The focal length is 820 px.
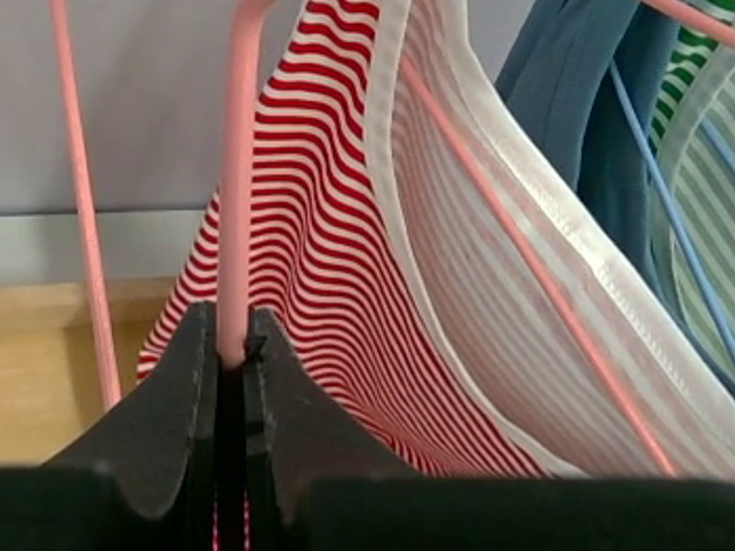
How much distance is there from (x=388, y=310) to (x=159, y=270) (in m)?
0.289

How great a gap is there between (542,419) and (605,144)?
0.122 metres

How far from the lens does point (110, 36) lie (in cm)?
43.0

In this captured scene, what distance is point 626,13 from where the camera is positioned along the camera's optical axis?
335 millimetres

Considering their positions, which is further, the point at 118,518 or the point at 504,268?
the point at 504,268

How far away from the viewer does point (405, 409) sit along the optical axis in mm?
420

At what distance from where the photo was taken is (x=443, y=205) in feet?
1.055

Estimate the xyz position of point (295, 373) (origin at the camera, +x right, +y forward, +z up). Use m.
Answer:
(-0.010, 0.108, -0.013)

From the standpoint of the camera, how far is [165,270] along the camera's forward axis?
0.622 meters

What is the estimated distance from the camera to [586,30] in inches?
13.74

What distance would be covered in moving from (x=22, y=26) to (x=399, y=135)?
8.71 inches

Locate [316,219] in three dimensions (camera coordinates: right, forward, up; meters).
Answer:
(-0.023, 0.366, 0.025)

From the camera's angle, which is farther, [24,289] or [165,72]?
[24,289]

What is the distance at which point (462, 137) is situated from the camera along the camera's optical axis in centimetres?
30.2

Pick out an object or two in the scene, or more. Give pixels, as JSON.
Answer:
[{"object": "thin pink hanger", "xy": [239, 127]}]

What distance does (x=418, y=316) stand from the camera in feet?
1.183

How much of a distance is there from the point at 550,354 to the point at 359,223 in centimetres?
9.9

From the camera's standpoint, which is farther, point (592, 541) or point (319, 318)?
point (319, 318)
